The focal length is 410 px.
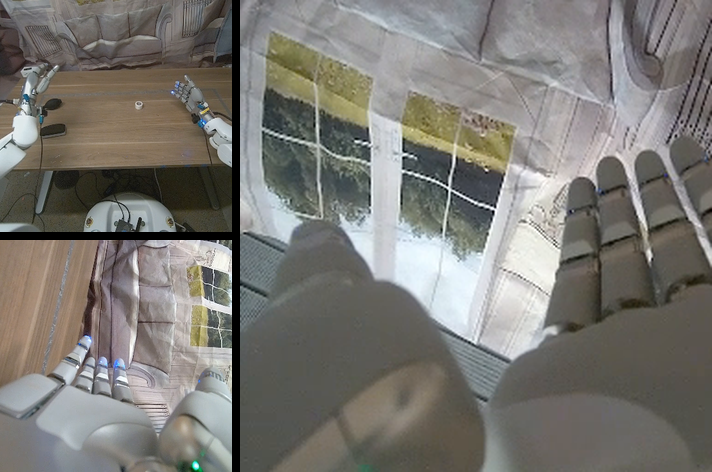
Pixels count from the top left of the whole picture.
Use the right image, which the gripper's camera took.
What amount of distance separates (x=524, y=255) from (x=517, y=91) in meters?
0.25

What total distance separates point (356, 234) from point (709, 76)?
585 mm

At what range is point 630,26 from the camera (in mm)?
466

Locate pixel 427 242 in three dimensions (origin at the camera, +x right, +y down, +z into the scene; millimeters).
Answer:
(-71, 8, 740)

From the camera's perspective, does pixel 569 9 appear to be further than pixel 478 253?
No

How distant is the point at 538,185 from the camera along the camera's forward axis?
0.62 metres

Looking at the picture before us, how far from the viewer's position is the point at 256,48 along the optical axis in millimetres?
636

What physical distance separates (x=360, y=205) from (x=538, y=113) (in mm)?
310

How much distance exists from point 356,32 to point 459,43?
123mm

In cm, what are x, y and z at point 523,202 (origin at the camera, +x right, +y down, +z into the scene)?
(7.5, -4.8, 63.5)

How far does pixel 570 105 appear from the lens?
56.3 centimetres

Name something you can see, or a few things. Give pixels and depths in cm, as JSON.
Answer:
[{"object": "printed backdrop curtain", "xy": [381, 80], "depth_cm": 57.8}]

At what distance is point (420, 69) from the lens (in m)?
0.57

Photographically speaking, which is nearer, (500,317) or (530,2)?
(530,2)

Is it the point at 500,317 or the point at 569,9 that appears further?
the point at 500,317

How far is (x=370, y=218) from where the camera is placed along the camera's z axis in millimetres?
727

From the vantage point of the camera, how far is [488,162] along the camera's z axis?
595mm

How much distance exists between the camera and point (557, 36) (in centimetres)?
53.3
